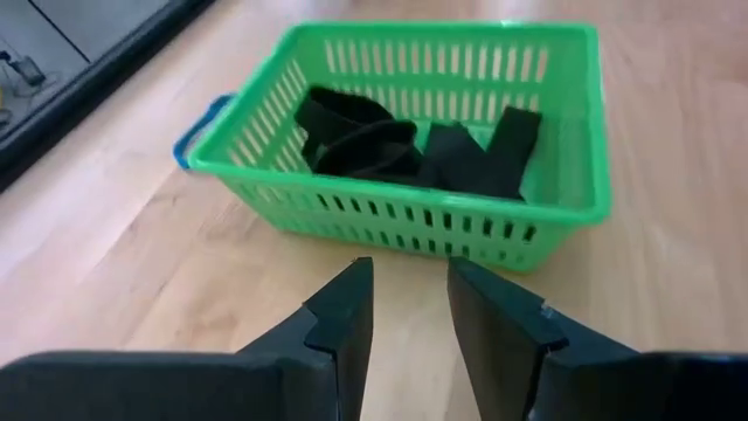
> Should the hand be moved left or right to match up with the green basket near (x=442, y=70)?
right
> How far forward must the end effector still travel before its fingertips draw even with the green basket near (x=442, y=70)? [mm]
about 113 mm
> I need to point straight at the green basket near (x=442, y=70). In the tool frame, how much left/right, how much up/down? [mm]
right: 23 mm; up: 58 mm
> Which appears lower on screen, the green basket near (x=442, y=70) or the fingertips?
the fingertips
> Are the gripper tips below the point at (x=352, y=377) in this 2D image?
no
